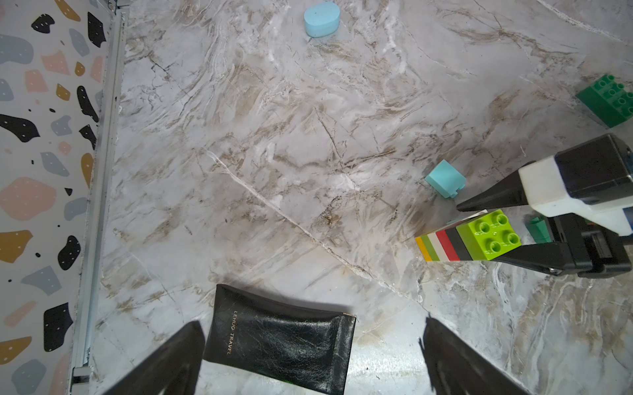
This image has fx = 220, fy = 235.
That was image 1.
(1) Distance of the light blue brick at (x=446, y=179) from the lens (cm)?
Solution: 30.7 cm
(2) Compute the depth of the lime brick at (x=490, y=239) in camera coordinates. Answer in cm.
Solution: 18.5 cm
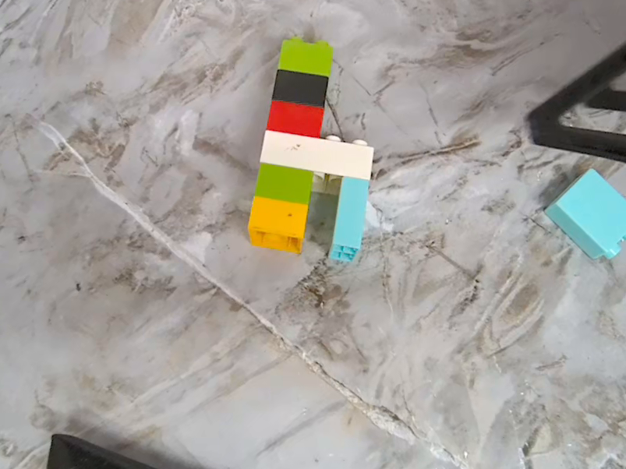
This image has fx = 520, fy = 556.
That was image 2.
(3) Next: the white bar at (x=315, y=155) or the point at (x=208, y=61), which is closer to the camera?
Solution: the white bar at (x=315, y=155)
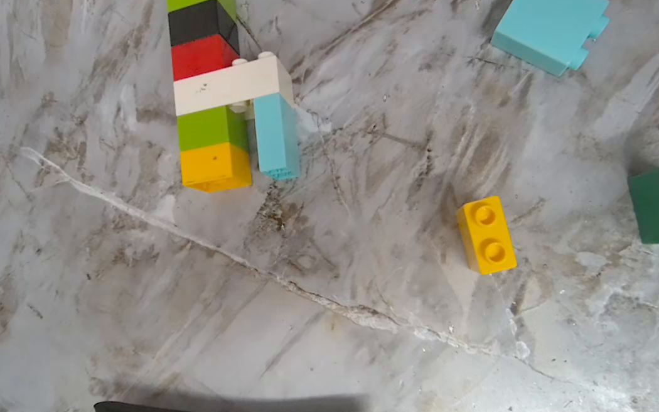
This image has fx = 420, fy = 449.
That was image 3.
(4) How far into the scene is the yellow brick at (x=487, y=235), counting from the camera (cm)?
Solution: 20.4 cm
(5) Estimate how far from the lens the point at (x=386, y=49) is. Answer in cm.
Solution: 26.1 cm
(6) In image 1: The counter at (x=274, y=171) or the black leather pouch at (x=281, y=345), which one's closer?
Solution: the black leather pouch
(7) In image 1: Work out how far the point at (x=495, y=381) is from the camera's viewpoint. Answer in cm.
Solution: 6.2 cm
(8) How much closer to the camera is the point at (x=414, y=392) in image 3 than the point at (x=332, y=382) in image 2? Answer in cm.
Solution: 6.9 cm
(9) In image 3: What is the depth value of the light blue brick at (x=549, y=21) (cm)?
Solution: 23.0 cm
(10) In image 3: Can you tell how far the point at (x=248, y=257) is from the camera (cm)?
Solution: 26.5 cm
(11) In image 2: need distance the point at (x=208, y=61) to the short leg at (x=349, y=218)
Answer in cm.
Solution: 15.0 cm
